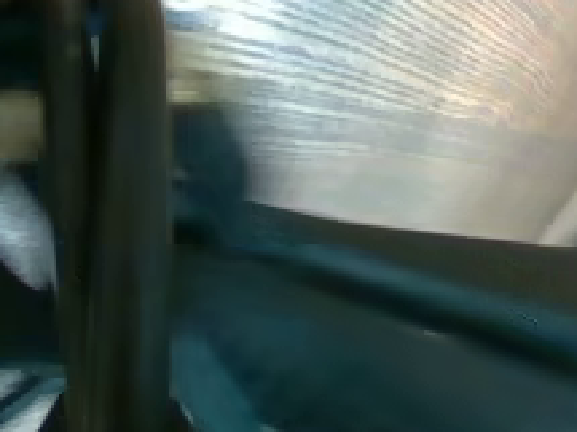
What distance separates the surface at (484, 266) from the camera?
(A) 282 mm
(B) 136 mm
(B) 136 mm
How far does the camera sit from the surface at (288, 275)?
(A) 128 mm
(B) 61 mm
(A) 128 mm
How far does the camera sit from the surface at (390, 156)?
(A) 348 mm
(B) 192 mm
(A) 348 mm
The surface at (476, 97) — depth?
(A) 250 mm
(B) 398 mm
(B) 398 mm
